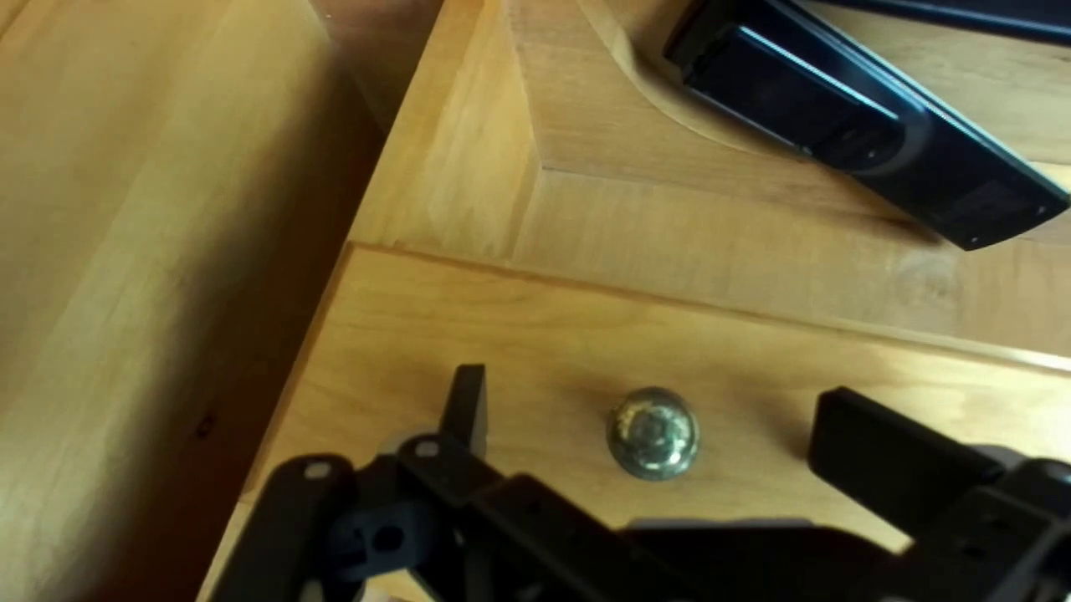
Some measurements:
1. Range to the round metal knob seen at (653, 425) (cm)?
Approximately 14.3 centimetres.
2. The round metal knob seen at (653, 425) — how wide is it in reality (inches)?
About 0.8 inches.
